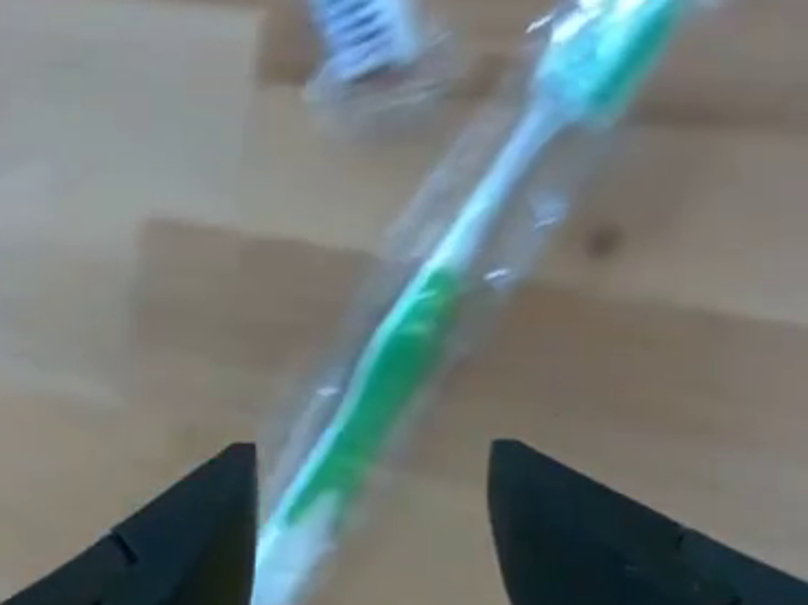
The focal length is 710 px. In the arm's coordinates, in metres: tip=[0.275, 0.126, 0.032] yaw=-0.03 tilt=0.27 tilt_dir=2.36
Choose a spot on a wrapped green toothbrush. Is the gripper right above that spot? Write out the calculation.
Wrapped green toothbrush: at (389, 385)
Spot straight below the gripper: (411, 411)
Offset right in the image ≈ -0.005 m
Offset up in the image ≈ 0.005 m
Image right, in the arm's axes = (cos(yaw), sin(yaw)) = (cos(-0.03), sin(-0.03)) = (1.000, -0.030)
Image up, in the arm's axes = (-sin(yaw), cos(yaw)) = (0.030, 1.000)
Move = offset right · image right + offset up · image up = -0.005 · (1.000, -0.030) + 0.005 · (0.030, 1.000) = (-0.005, 0.005) m
New position = tip + move = (0.275, 0.126) + (-0.005, 0.005) = (0.270, 0.131) m
Distance to move = √((-0.005)² + 0.005²) = 0.007 m
Lined up (within 0.02 m)? 0.007 < 0.02, so yes
